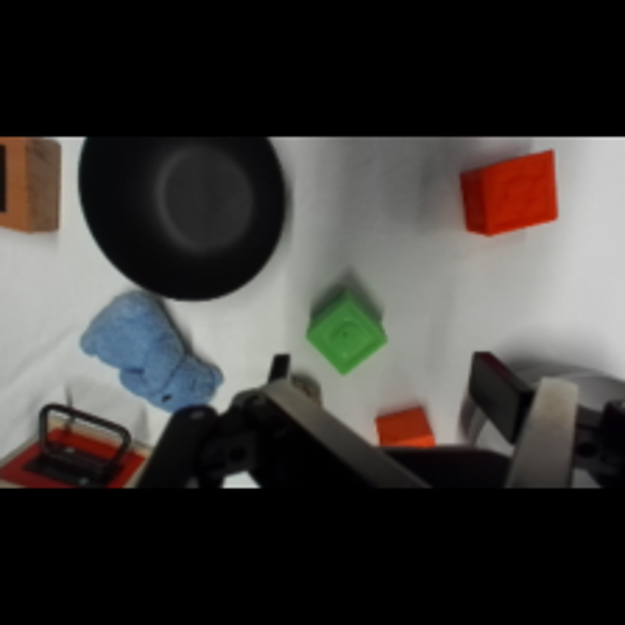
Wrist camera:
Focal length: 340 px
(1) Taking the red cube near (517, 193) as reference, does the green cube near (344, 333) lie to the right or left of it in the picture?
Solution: left
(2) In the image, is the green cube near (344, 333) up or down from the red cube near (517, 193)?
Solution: down
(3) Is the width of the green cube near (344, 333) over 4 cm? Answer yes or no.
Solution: Yes
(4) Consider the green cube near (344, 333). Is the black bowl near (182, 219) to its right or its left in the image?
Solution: left
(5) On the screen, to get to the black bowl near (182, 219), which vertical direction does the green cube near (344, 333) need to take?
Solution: up
